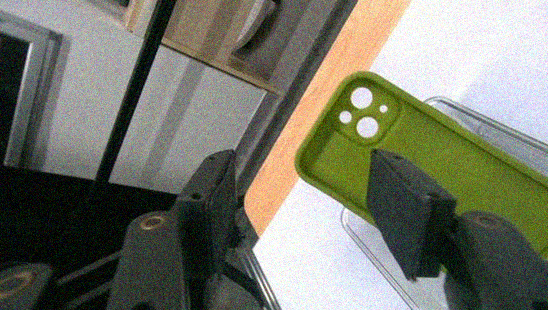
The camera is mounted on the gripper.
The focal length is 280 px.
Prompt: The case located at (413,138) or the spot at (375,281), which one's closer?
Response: case located at (413,138)

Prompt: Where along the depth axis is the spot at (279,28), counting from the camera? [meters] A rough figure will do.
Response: 1.6

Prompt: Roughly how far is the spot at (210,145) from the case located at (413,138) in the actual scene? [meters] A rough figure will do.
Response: 1.3

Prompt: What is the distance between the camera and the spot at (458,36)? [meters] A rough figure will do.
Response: 0.2

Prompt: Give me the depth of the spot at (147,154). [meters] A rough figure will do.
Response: 1.3

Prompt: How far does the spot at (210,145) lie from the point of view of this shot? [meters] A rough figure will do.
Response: 1.4

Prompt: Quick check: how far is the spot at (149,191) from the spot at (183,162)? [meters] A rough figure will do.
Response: 0.3

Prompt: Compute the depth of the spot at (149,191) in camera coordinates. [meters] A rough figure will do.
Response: 1.1

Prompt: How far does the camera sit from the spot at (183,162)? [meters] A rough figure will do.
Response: 1.4

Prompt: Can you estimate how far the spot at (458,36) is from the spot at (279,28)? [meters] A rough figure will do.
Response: 1.5

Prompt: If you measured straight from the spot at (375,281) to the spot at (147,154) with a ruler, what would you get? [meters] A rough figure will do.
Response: 1.3

